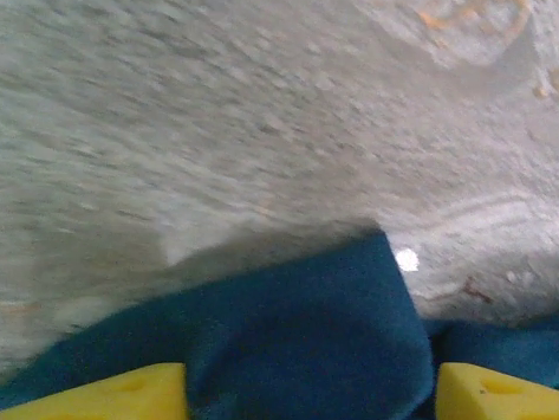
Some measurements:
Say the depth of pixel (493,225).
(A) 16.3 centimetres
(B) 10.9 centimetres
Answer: B
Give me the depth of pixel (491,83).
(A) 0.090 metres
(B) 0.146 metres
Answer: A
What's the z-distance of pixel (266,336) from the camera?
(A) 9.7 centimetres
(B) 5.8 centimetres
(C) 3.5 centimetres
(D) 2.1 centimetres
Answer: A
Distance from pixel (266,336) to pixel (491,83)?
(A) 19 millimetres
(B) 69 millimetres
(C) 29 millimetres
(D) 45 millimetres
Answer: B
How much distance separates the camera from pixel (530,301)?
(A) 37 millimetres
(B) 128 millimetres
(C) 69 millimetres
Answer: B
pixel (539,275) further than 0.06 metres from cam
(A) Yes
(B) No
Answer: A
